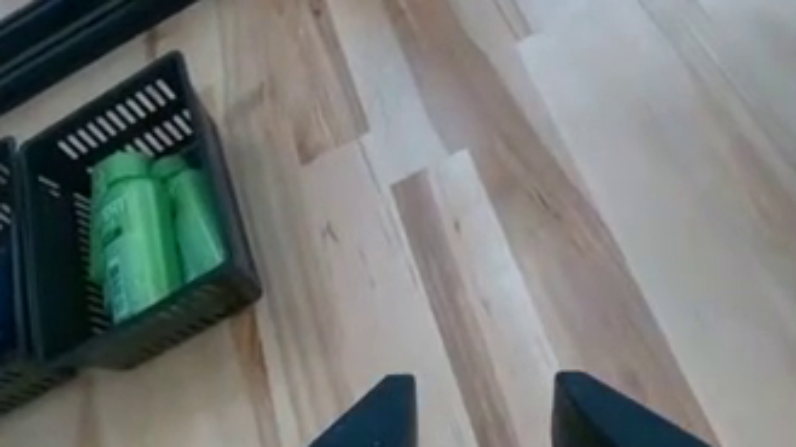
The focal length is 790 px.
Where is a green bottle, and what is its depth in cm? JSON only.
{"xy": [134, 228], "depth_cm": 39.2}
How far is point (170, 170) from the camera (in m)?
0.432
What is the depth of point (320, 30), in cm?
47.6
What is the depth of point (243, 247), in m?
0.392
